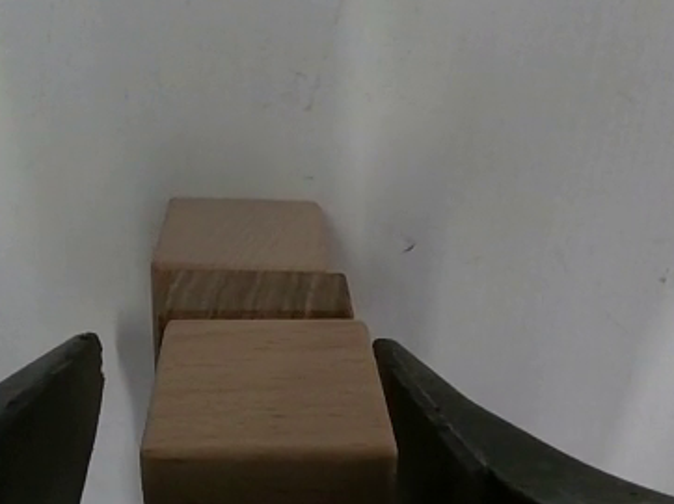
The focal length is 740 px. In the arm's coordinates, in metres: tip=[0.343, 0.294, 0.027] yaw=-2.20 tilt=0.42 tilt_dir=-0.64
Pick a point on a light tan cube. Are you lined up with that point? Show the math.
Light tan cube: at (267, 462)
Where the gripper would land: (232, 352)
Offset right in the image ≈ 0.007 m
Offset up in the image ≈ 0.025 m (measured parallel to the ground, though from here the point appears below the landing spot)
Image right, in the arm's axes = (cos(yaw), sin(yaw)) = (cos(-2.20), sin(-2.20)) = (-0.589, -0.808)
Image up, in the arm's axes = (-sin(yaw), cos(yaw)) = (0.808, -0.589)
Move = offset right · image right + offset up · image up = 0.007 · (-0.589, -0.808) + 0.025 · (0.808, -0.589) = (0.016, -0.020) m
Target = tip + move = (0.343, 0.294) + (0.016, -0.020) = (0.359, 0.274) m
Distance to move = √(0.016² + (-0.020)²) = 0.026 m
Lined up (within 0.02 m)? 0.026 ≥ 0.02, so no
